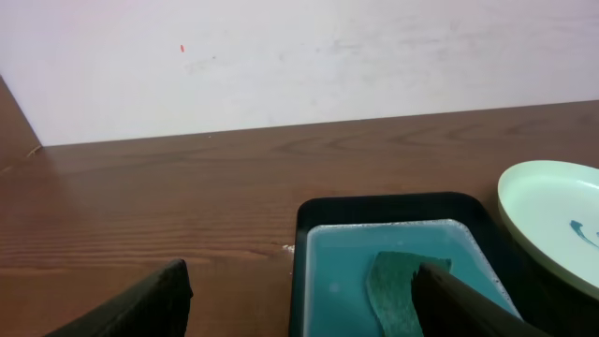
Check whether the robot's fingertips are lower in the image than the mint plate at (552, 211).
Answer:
yes
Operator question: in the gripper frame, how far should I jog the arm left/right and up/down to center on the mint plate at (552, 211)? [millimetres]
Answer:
257 millimetres right; 102 millimetres down
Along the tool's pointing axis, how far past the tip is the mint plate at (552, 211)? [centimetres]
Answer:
18.8 centimetres
